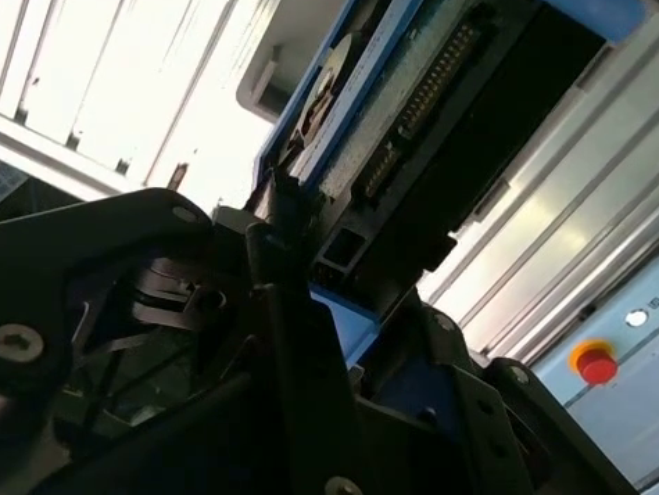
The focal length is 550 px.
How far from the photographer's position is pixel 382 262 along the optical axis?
0.118m

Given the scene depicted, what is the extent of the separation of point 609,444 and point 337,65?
527 millimetres

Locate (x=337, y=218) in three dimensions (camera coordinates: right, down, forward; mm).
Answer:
(2, -6, 115)

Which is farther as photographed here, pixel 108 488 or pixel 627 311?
pixel 627 311

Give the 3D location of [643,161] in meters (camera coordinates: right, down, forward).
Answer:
(0.237, -0.065, 0.432)

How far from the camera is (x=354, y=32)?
16.5 centimetres

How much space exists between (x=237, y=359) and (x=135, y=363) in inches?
57.61

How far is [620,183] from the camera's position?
0.441 meters

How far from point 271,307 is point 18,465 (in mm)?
42

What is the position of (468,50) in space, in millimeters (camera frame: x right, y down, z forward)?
(24, -35, 100)

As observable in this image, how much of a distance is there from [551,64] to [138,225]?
0.256 ft

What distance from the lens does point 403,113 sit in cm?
10.8

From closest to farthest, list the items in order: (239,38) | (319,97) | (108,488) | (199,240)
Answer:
(108,488) → (199,240) → (319,97) → (239,38)

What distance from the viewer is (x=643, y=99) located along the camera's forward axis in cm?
40.7

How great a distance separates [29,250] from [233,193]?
356 millimetres

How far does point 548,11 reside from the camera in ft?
0.312

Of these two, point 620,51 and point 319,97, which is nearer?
point 319,97

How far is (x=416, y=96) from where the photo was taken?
106 mm

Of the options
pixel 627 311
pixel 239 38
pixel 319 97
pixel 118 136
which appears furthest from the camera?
pixel 627 311

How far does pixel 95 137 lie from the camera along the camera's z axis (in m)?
0.404

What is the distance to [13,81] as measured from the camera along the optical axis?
38.0 centimetres

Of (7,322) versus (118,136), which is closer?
(7,322)

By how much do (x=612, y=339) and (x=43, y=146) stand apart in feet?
1.583
